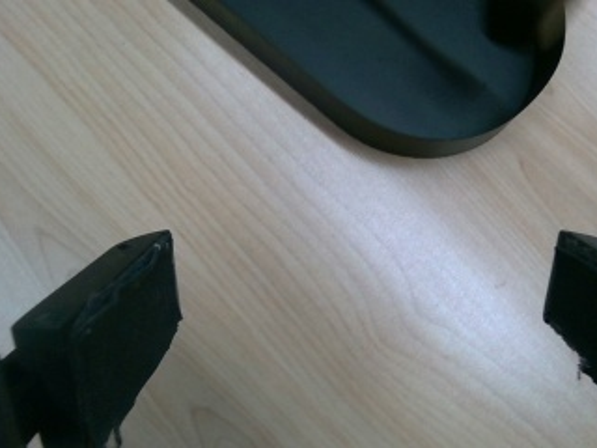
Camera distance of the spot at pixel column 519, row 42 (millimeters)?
Estimated at 249 mm.
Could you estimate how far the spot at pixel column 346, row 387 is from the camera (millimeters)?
About 213 mm.
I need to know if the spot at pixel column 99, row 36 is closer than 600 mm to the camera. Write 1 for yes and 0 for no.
1
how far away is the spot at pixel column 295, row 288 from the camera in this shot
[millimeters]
I'd say 223 mm.
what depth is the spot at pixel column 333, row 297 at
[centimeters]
Depth: 22.2 cm.
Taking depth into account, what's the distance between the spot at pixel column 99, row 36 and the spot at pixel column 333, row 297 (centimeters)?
It comes to 21.3 cm.
